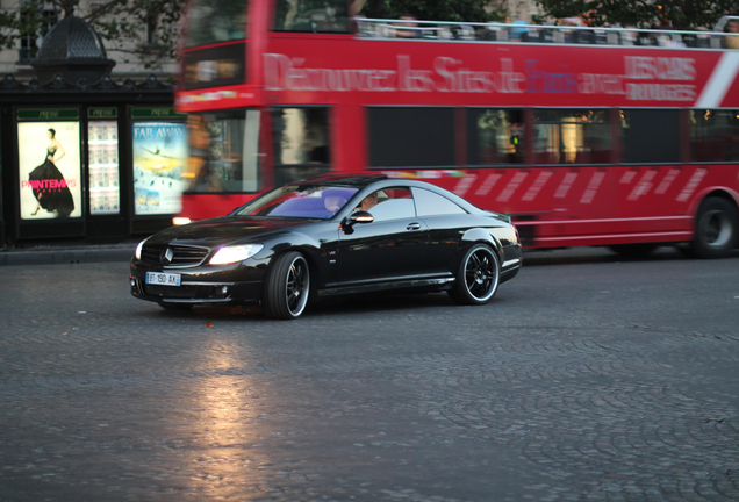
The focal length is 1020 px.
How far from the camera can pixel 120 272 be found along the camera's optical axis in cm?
1589

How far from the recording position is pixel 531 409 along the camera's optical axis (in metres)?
5.95

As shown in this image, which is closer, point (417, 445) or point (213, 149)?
point (417, 445)

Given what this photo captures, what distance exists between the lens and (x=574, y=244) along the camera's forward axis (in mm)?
16344

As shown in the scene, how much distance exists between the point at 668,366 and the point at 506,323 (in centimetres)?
240

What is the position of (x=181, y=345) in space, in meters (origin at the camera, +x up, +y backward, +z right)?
(-0.76, -8.19, -1.51)

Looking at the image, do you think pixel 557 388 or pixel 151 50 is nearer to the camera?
pixel 557 388

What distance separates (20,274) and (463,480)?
12566 mm

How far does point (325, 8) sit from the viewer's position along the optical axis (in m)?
14.3

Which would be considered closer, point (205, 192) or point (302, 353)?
point (302, 353)

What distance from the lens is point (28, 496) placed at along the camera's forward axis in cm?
426

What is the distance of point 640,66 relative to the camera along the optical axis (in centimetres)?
1688

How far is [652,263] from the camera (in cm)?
1698

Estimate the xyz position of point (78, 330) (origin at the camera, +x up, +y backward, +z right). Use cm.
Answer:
(-71, -909, -259)

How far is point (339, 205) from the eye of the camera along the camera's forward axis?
10.2 m

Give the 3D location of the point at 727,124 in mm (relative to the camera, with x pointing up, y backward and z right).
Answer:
(2186, -17703, 6216)

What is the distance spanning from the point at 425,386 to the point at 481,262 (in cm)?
471

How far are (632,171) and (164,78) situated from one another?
82.8 feet

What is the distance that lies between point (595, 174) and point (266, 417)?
11.7 meters

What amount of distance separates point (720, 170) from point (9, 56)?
29.4m

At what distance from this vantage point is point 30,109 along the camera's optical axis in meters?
21.0

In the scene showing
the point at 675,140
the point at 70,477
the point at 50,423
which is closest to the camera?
the point at 70,477

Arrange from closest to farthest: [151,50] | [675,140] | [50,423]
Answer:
[50,423]
[675,140]
[151,50]
